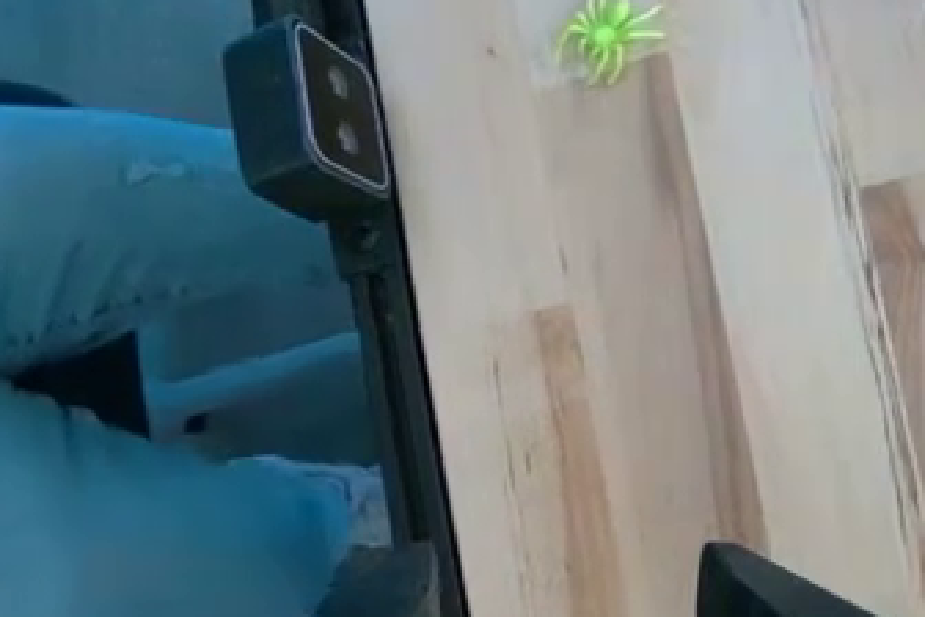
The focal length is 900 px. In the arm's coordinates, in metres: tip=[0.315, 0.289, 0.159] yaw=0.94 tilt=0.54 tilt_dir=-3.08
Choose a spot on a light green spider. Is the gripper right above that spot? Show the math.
Light green spider: pixel (609, 26)
Spot straight below the gripper: (733, 515)
Offset right in the picture ≈ -0.035 m
Offset up in the picture ≈ 0.151 m
Picture right, in the arm's axes = (cos(yaw), sin(yaw)) = (cos(0.94), sin(0.94)) = (0.590, 0.808)
Picture up, in the arm's axes = (-sin(yaw), cos(yaw)) = (-0.808, 0.590)
Move = offset right · picture right + offset up · picture up = -0.035 · (0.590, 0.808) + 0.151 · (-0.808, 0.590) = (-0.143, 0.061) m
New position = tip + move = (0.315, 0.289) + (-0.143, 0.061) = (0.172, 0.350) m
Length of the move = √((-0.143)² + 0.061²) = 0.155 m
Lined up (within 0.02 m)? 0.155 ≥ 0.02, so no
